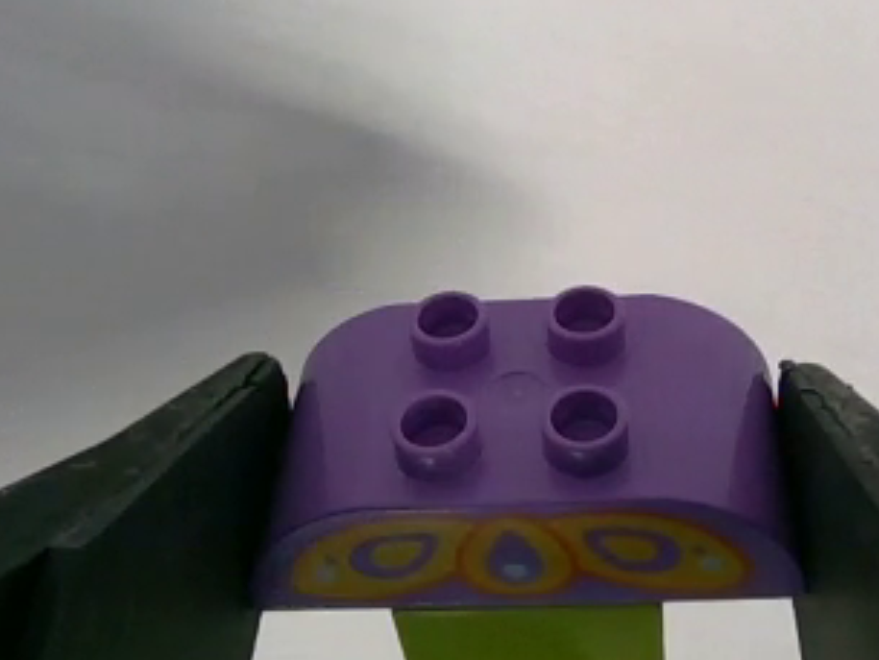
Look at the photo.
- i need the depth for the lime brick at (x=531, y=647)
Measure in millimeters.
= 136
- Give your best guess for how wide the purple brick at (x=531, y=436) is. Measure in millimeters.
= 35
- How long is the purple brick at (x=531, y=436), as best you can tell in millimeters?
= 54
